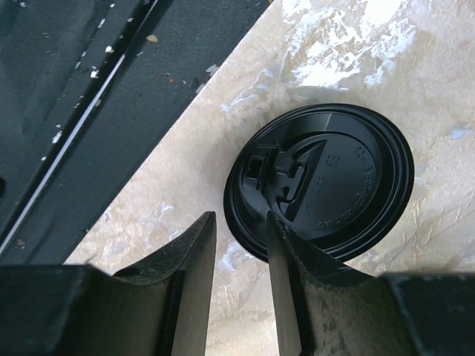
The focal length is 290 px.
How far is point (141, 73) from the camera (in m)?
0.141
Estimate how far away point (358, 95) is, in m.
0.139
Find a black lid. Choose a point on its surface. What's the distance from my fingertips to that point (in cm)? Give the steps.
Where the fingertips would meet: pixel (240, 217), depth ≈ 14.9 cm
Black lid: pixel (330, 166), depth ≈ 14.8 cm
Ahead = object depth − fingertip depth = 14.8 − 14.9 = -0.1 cm
Right of the fingertips ≈ 4.6 cm
Down from the fingertips ≈ -2.6 cm
Total distance = √(ahead² + right² + down²) = √((-0.1)² + 4.6² + (-2.6)²) = 5.3 cm
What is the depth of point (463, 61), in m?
0.130
